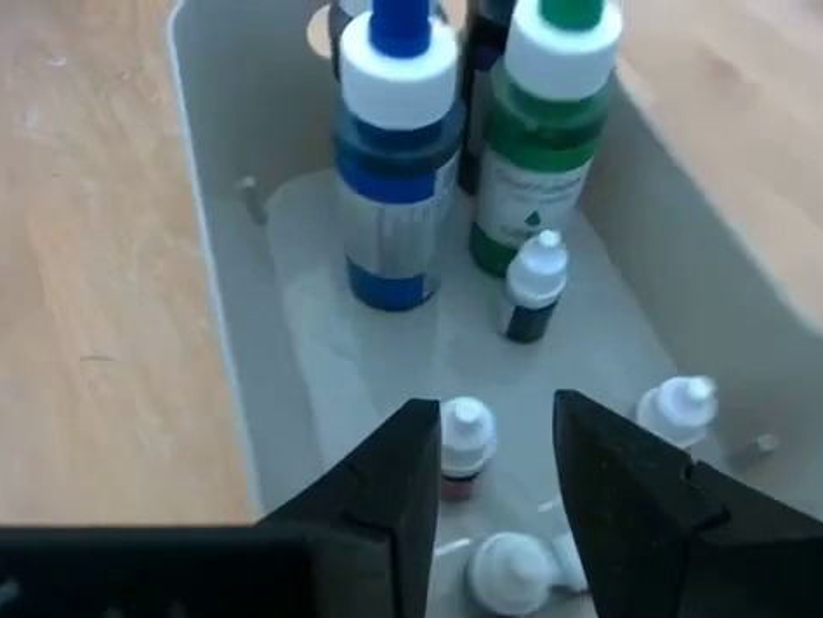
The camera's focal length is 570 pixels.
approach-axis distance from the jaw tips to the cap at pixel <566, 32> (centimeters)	6
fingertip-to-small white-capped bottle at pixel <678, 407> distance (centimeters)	6
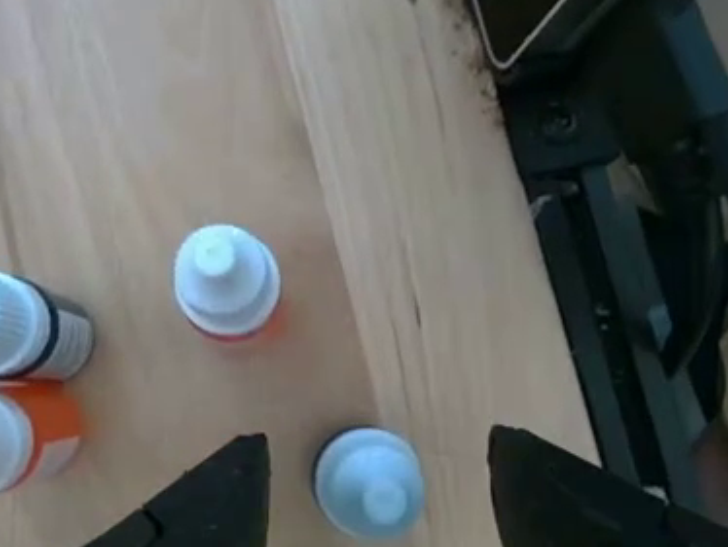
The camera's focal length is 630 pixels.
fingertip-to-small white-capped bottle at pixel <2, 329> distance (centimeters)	6
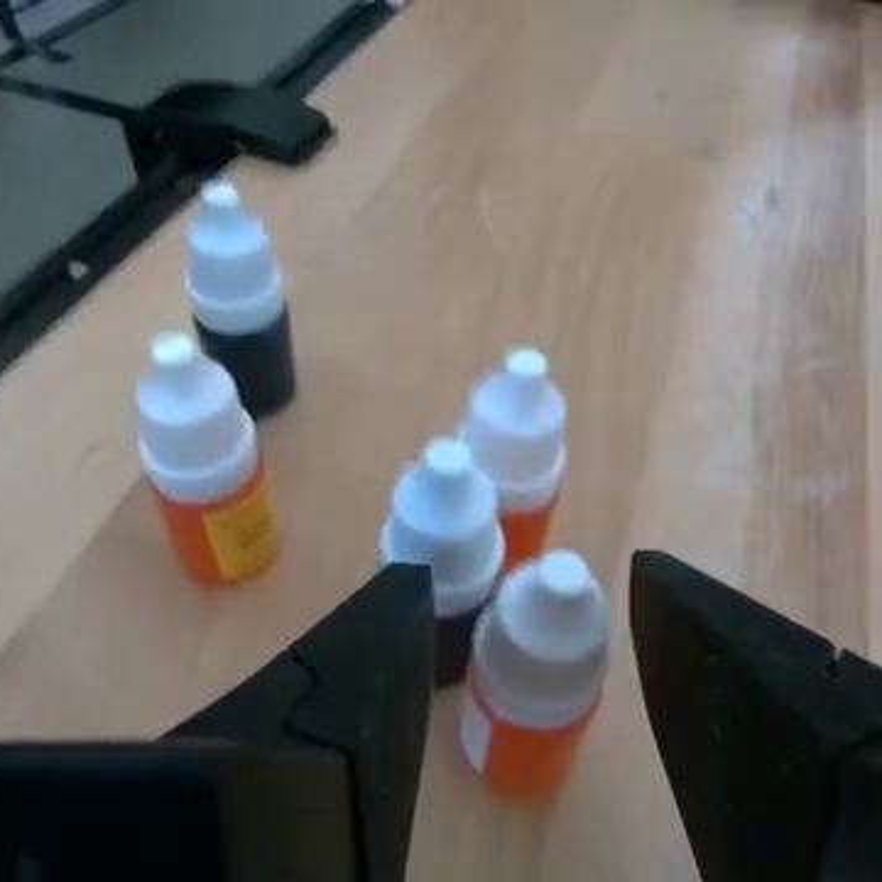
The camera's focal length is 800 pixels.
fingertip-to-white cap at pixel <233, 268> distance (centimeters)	8
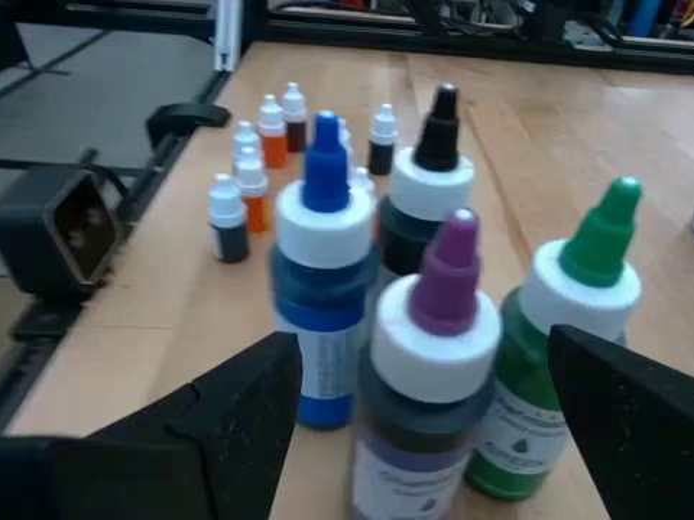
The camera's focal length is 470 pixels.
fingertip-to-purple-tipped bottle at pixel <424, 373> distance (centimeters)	1
